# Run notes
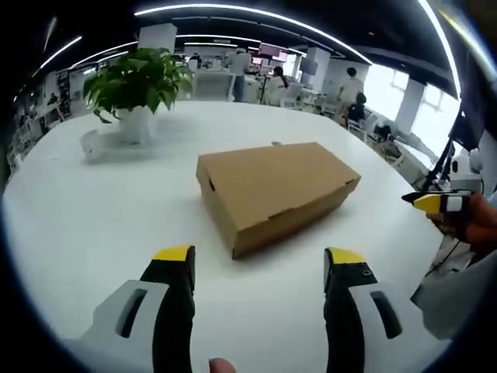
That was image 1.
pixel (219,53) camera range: 470.2 cm
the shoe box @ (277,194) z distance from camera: 22.4 cm
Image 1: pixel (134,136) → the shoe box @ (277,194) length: 47.8 cm
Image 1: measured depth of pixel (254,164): 26.9 cm
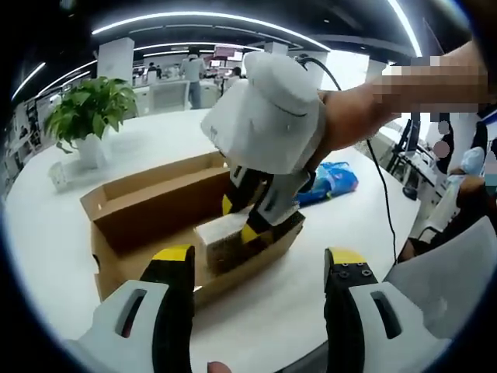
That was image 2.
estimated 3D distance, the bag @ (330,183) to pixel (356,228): 13.1 cm
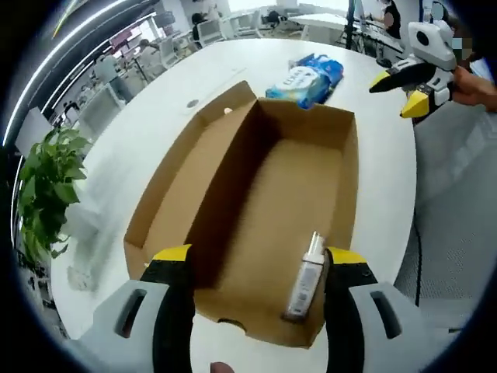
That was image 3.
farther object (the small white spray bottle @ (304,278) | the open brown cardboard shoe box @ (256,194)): the open brown cardboard shoe box
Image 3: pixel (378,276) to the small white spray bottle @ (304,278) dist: 12.8 cm
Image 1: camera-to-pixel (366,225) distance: 32.5 cm
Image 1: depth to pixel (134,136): 40.4 cm
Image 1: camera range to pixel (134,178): 30.8 cm
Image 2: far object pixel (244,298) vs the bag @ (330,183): the bag @ (330,183)
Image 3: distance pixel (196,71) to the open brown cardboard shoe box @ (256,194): 65.2 cm
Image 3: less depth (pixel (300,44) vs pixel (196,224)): pixel (196,224)
